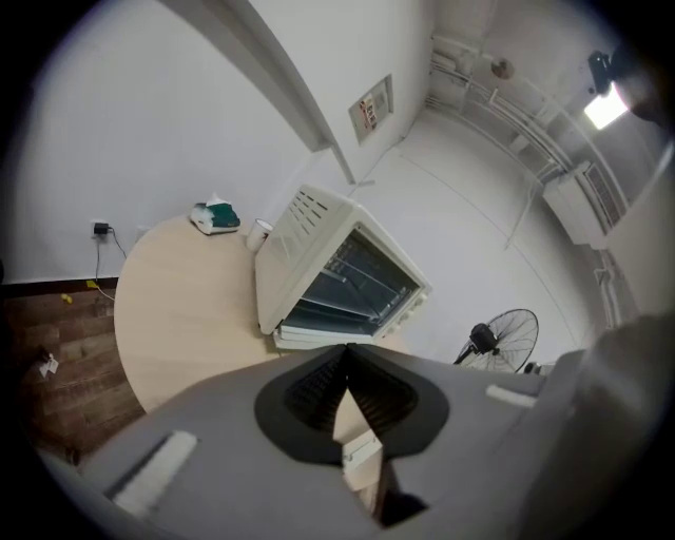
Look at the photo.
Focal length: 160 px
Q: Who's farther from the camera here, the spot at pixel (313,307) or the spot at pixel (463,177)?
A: The spot at pixel (463,177)
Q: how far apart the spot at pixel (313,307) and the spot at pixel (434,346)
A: 71.5 inches
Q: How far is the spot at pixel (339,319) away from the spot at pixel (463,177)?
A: 82.7 inches
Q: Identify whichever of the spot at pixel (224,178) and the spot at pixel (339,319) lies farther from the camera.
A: The spot at pixel (224,178)
